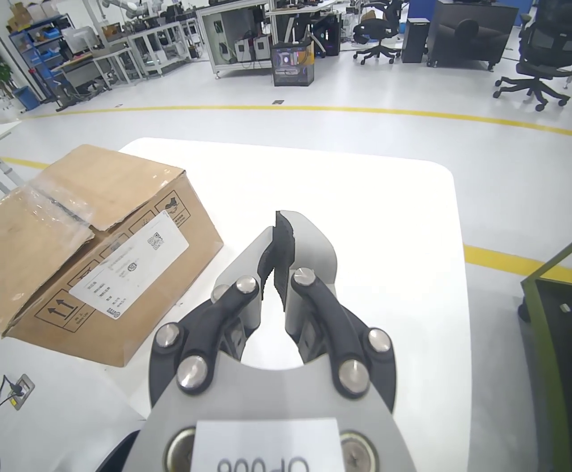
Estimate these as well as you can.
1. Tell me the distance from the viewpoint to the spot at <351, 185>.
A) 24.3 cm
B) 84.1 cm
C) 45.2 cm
C
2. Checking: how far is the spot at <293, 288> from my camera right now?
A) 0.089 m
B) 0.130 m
A
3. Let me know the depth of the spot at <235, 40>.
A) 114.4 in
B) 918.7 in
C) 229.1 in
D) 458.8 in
A
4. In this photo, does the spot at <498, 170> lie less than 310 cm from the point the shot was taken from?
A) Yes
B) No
A
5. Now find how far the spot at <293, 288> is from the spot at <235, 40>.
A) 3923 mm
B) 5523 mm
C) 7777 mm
A
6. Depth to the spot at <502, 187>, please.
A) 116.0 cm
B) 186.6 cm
A
